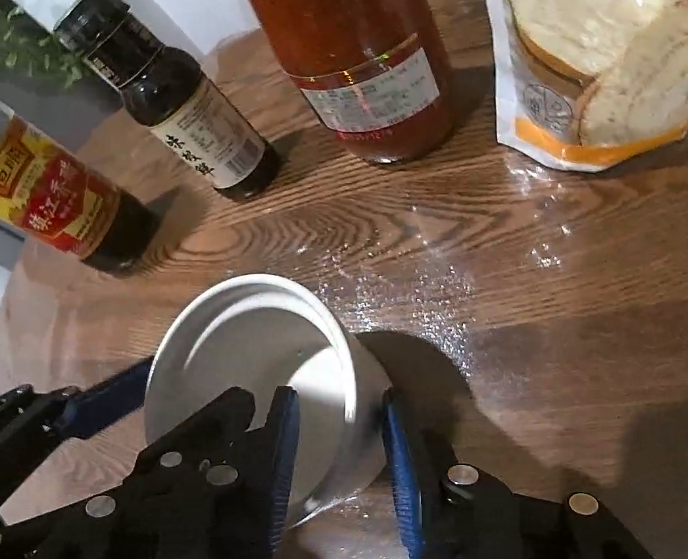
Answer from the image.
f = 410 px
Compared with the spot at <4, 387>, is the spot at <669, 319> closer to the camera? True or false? True.
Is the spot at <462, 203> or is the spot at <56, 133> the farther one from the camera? The spot at <56, 133>.
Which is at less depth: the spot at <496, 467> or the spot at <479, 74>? The spot at <496, 467>.
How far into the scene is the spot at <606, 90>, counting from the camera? 10.8 cm.
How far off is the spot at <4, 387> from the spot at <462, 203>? 46.1 cm.
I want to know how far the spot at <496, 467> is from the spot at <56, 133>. 127.1 cm.
